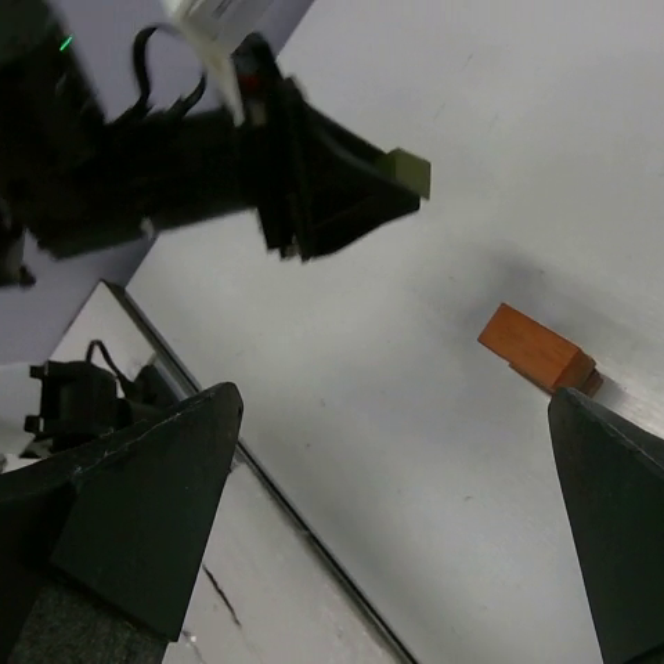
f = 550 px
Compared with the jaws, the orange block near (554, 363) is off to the right.
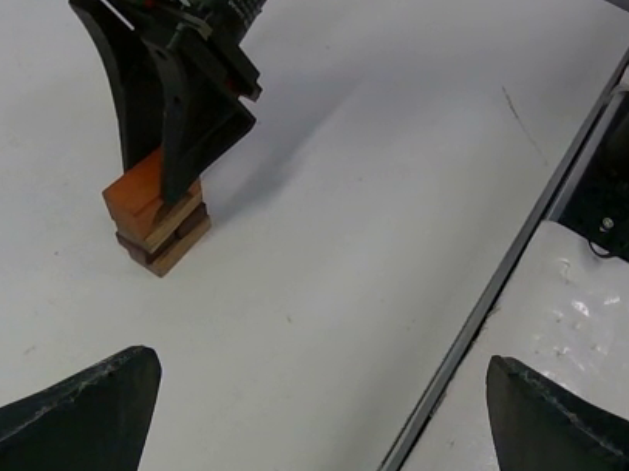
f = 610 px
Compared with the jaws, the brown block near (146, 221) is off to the left.
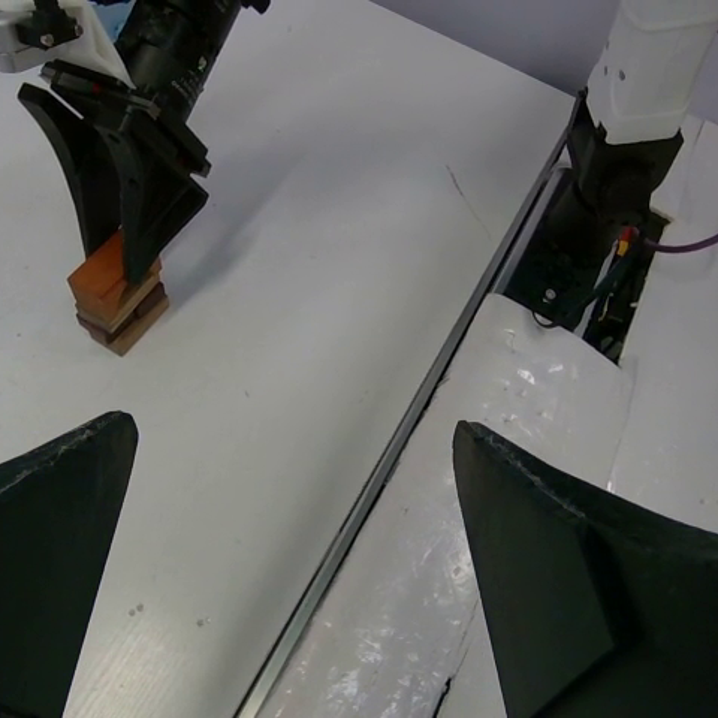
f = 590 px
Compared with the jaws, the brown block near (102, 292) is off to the left.
